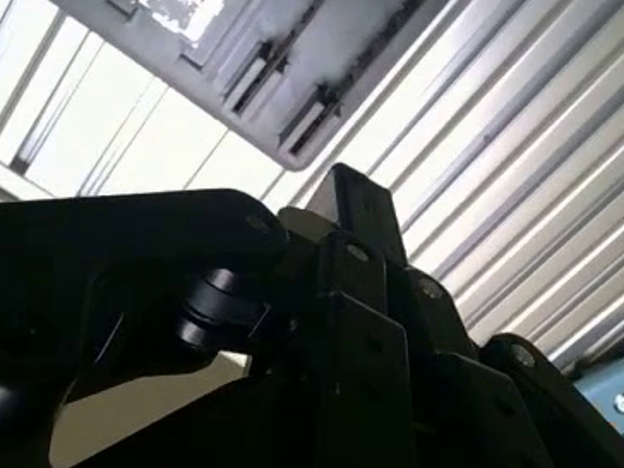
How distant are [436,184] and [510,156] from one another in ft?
0.142

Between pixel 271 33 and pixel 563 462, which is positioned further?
pixel 271 33

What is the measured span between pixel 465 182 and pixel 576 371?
0.161 meters

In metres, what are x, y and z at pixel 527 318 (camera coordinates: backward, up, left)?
(-0.425, -0.053, -0.136)

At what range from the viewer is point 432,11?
330mm

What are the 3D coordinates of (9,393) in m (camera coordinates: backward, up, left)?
(-0.067, -0.016, 0.030)

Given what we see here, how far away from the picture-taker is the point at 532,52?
1.130ft

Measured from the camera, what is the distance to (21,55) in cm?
35.7

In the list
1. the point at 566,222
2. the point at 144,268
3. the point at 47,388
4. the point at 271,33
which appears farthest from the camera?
the point at 566,222

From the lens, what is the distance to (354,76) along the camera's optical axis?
34.4 centimetres

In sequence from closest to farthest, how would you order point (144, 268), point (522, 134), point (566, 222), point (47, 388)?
point (47, 388), point (144, 268), point (522, 134), point (566, 222)

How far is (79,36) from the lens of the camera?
0.351 meters

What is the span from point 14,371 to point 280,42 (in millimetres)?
292

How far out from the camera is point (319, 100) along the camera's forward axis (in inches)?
13.37

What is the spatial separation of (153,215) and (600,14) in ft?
1.010

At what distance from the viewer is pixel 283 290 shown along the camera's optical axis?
0.356ft

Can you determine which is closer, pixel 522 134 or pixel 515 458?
pixel 515 458

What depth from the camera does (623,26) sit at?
1.104 feet

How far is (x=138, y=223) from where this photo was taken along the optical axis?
0.097 metres

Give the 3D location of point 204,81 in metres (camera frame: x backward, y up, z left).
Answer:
(-0.347, 0.078, 0.055)

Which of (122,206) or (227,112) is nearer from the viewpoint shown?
(122,206)

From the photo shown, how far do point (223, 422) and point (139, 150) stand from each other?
0.321m

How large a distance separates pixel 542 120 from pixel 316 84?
0.125 m
